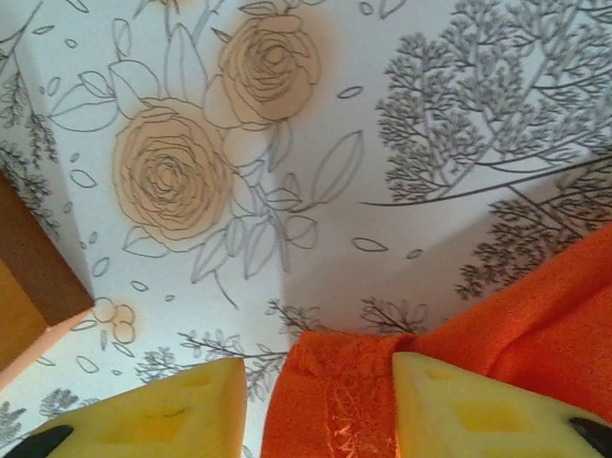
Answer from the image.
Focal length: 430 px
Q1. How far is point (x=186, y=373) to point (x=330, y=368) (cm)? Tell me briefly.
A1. Estimated: 3.5 centimetres.

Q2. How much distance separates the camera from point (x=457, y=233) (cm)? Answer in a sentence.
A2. That's 10.0 centimetres.

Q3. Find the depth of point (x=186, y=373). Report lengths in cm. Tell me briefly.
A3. Estimated at 8.3 centimetres.

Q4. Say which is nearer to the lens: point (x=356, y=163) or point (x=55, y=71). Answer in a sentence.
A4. Point (x=356, y=163) is in front.

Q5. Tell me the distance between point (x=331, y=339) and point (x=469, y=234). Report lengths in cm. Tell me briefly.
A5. roughly 4.2 centimetres

